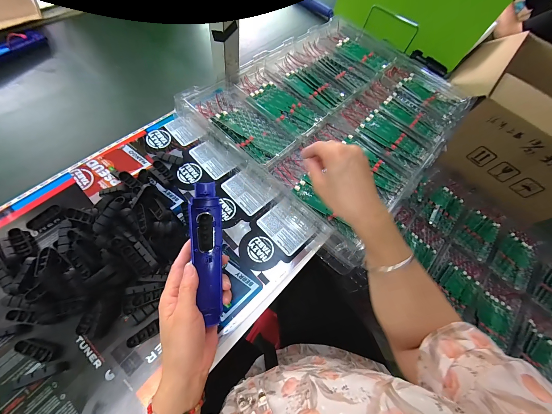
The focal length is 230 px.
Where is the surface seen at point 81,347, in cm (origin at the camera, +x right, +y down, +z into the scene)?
(-25.3, 18.3, 30.1)

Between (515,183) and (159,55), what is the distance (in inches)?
40.95

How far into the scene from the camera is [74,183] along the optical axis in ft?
1.257

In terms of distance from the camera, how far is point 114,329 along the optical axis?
31.3 cm

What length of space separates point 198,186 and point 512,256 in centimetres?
81.2

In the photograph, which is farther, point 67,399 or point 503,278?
point 503,278

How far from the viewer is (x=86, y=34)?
1.902 ft

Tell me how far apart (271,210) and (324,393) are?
266 mm

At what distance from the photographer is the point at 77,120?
0.524 m

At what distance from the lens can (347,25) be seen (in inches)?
26.57

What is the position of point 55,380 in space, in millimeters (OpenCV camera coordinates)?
(-273, 214, 286)

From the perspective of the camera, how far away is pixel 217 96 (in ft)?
1.524

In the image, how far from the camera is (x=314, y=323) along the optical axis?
607 mm

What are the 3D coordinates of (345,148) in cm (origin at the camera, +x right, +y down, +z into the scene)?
(8.2, -6.9, 27.5)

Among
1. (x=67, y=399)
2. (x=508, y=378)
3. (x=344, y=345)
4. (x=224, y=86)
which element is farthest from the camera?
(x=344, y=345)

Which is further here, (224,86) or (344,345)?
(344,345)

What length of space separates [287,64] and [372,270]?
0.507 meters

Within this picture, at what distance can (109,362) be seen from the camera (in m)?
0.298

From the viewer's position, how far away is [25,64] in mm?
504

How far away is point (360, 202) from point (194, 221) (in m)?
0.202

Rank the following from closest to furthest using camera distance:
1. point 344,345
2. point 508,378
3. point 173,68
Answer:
point 508,378 → point 344,345 → point 173,68

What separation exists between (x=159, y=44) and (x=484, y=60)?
0.985 m
